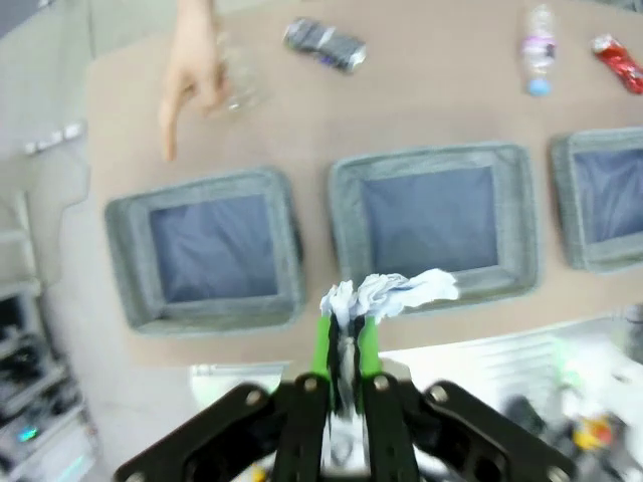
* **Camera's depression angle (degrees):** 82
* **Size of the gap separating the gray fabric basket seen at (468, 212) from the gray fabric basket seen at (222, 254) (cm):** 5.3
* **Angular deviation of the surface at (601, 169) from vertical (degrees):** 88
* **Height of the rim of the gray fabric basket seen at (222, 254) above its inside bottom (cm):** 7.8
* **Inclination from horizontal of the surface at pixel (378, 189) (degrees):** 2
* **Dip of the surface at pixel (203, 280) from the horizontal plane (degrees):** 1
